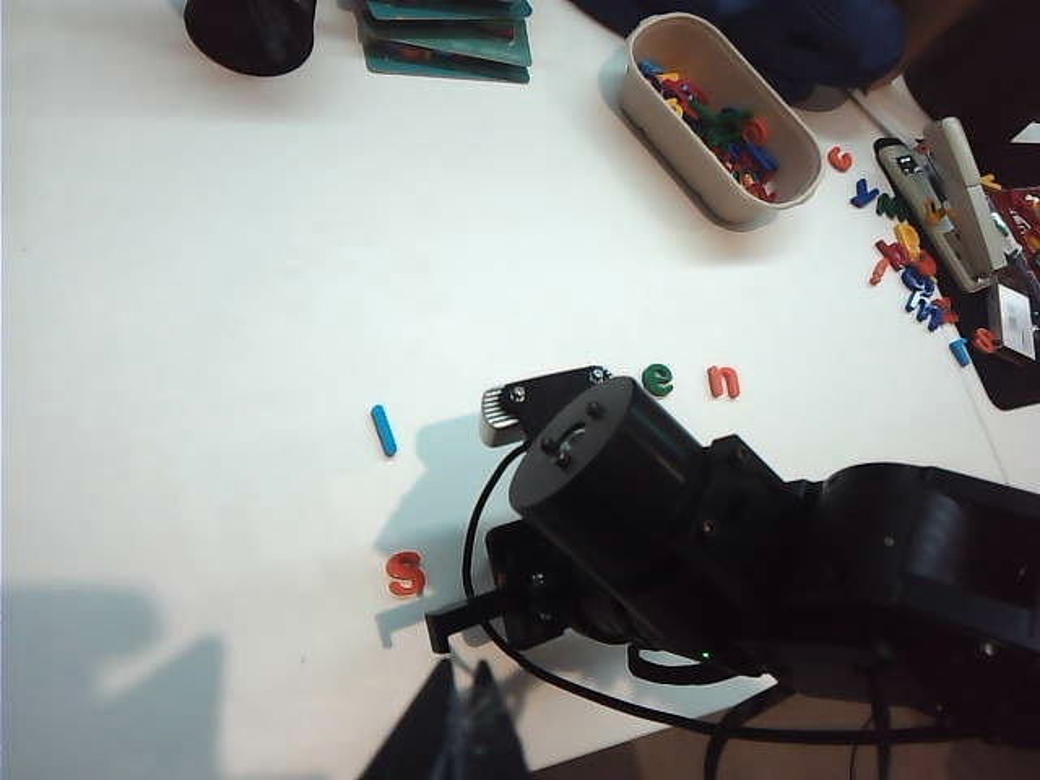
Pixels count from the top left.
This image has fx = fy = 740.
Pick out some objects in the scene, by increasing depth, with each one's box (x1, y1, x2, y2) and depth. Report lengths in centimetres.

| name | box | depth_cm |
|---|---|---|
| black cup | [184, 0, 317, 76] | 48.9 |
| teal card stack | [359, 0, 531, 83] | 56.5 |
| beige plastic container | [621, 13, 822, 224] | 62.6 |
| dark blue cap | [574, 0, 905, 101] | 63.1 |

